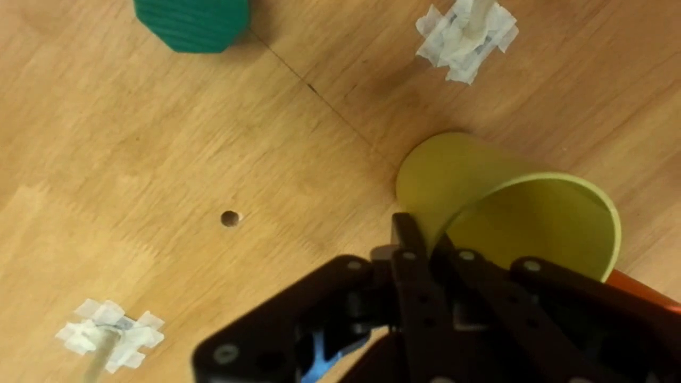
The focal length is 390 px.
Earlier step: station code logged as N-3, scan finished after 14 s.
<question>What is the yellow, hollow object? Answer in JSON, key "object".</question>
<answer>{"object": "cup"}</answer>
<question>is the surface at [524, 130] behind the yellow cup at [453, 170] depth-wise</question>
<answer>yes</answer>
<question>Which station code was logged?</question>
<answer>Station code N-3</answer>
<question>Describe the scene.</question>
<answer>A black gripper is at a yellow cup lying on its side on a wooden surface. A green block with angled corners is at the top edge, and two patches of whitish tape hold pale rod-like pieces to the surface. There is also a small hole in the wood and something orange at the right edge.</answer>
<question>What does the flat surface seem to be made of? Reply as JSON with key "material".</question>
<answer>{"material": "wood"}</answer>
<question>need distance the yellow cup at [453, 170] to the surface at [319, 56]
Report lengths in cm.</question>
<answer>8.2</answer>
